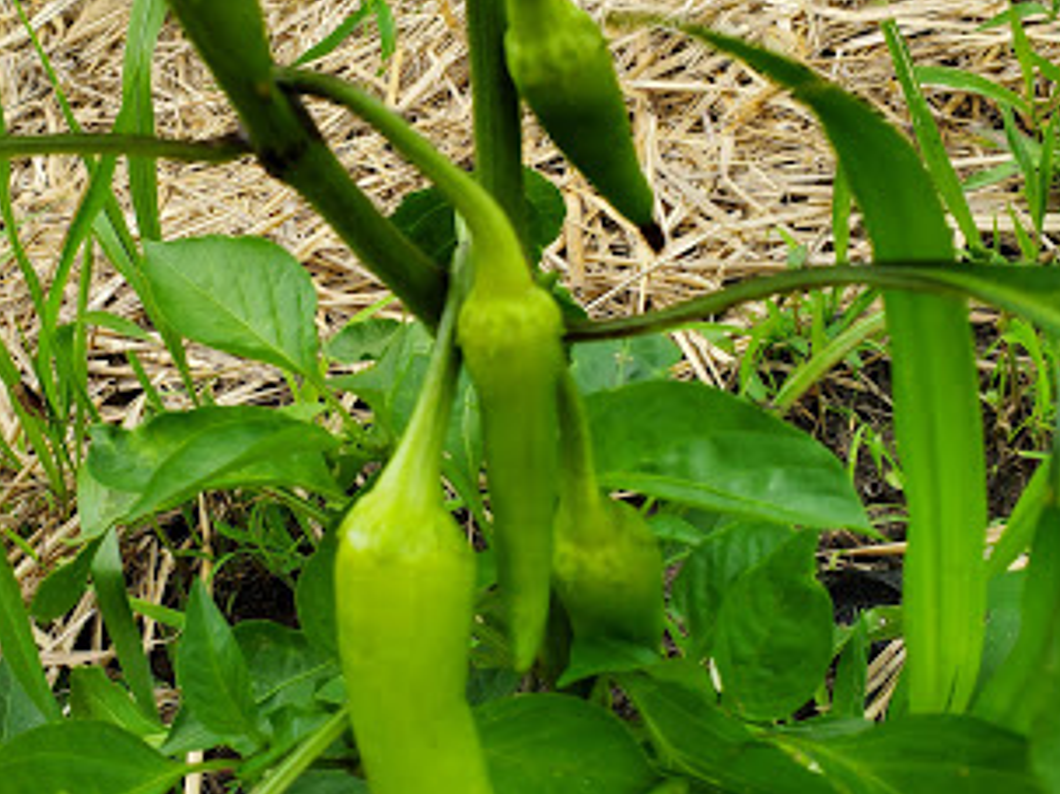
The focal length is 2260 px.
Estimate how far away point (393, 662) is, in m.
0.381
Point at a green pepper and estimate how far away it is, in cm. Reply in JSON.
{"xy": [435, 711], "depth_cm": 38.7}
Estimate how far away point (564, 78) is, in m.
0.413
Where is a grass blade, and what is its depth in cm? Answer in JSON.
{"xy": [918, 383], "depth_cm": 44.8}
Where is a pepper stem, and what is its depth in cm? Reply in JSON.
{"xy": [439, 173], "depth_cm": 39.1}
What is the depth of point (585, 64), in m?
0.412
